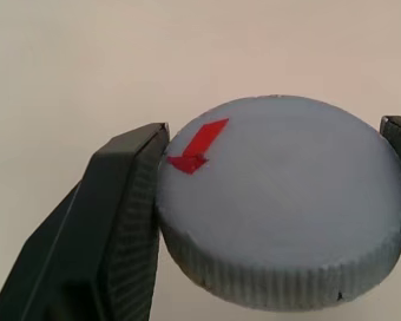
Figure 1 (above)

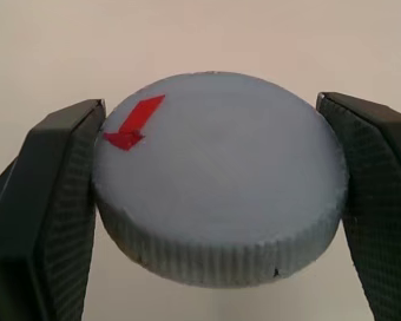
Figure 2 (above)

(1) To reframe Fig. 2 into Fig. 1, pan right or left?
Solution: left
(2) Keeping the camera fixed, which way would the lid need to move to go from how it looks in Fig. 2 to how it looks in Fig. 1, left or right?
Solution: right
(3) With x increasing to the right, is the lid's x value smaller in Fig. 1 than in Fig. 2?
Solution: no
